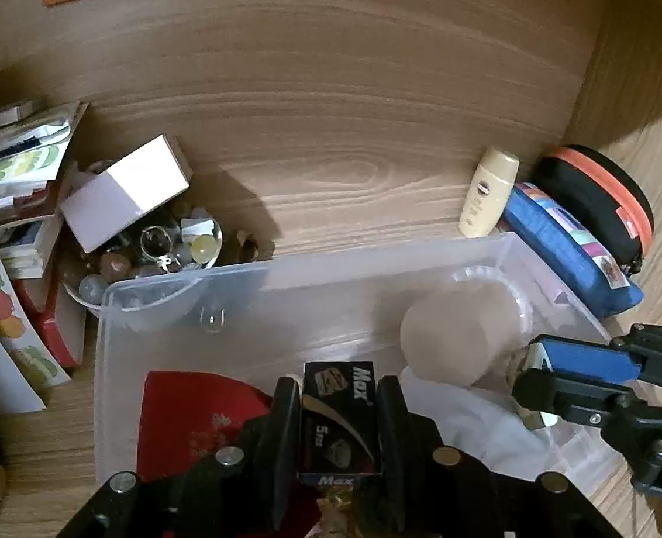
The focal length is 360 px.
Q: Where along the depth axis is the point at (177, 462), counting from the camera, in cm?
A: 10 centimetres or so.
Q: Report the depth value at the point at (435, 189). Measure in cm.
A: Somewhere near 35 centimetres.
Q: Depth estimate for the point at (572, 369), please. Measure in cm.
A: 14 centimetres, roughly.
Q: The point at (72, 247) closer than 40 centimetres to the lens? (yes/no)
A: yes
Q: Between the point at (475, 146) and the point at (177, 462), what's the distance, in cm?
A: Straight line: 36 centimetres.
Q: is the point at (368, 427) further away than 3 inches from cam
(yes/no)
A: yes
